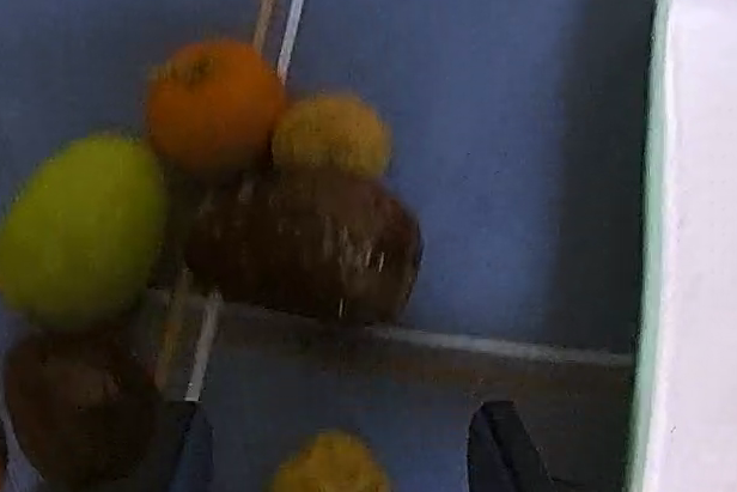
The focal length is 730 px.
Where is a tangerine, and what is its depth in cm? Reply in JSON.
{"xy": [213, 104], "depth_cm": 16.7}
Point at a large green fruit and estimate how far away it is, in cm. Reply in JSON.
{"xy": [80, 238], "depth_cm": 15.7}
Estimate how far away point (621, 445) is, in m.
0.138
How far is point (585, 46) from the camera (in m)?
0.173
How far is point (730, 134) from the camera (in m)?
0.154
